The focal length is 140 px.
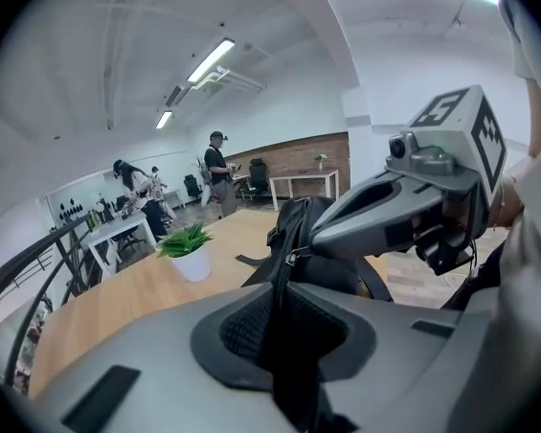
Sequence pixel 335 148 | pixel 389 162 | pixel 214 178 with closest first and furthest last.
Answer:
pixel 389 162, pixel 214 178, pixel 335 148

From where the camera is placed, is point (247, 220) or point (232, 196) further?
point (232, 196)

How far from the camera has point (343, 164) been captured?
2485mm

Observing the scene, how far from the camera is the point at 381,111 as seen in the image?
1622mm

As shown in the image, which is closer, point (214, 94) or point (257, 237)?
point (257, 237)

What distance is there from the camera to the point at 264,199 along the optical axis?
3800 millimetres

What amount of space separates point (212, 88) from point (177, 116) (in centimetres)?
177.4

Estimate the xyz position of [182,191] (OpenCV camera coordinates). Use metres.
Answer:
(-3.266, -0.927, 4.871)

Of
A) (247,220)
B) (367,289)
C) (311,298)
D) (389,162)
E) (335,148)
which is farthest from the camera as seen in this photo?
(335,148)

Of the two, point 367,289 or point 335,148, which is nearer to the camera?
point 367,289

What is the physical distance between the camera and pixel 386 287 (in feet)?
0.711

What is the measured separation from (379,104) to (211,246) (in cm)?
291.4

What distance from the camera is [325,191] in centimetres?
282.1

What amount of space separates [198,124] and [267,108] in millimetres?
2750

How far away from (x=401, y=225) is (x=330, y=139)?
9.667 ft

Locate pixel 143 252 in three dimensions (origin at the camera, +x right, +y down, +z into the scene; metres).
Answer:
(-2.334, 0.665, 2.138)

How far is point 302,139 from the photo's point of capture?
105.87 inches

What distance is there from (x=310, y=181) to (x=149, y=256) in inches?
114.50

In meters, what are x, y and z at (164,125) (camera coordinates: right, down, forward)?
(-3.532, -2.988, 3.678)

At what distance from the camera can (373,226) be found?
0.081 metres

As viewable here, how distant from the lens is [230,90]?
293.4 centimetres

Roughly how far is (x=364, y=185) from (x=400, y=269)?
1502 millimetres

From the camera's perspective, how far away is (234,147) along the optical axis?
3661mm
